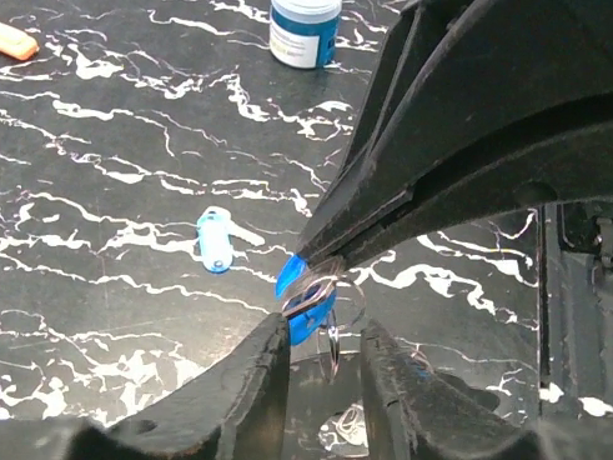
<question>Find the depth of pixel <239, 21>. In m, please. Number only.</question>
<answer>0.558</answer>
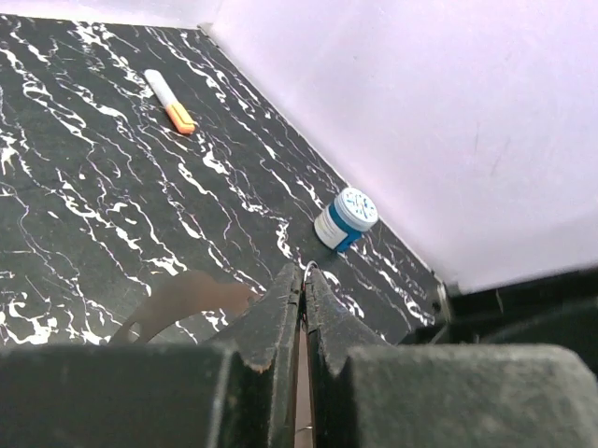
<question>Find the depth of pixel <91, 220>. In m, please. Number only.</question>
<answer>0.389</answer>
